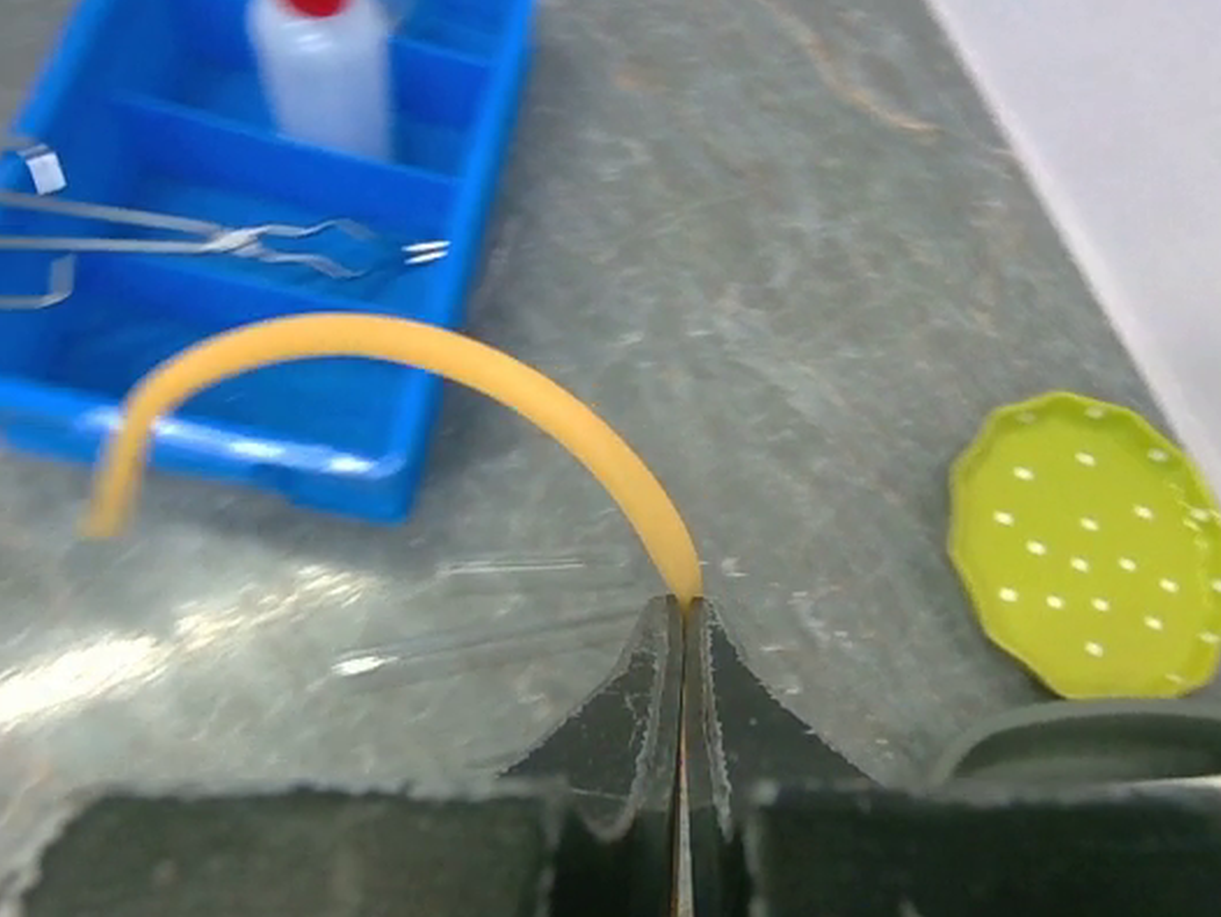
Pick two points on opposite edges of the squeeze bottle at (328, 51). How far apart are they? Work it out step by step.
Physical span ≈ 6.1 cm
Edges: (256, 51), (388, 51)
Span in the image = 388 - 256 = 132 px
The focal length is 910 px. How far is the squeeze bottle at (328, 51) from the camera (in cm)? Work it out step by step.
Distance from the camera = focal length × physical span / span in the image = 910 × 6.1 / 132 = 42.1 cm
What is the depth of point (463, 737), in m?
0.434
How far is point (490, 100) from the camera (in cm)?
45.7
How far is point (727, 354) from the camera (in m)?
0.542
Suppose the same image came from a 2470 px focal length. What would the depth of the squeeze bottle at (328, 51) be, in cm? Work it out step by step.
Distance from the camera = focal length × physical span / span in the image = 2470 × 6.1 / 132 = 114.1 cm
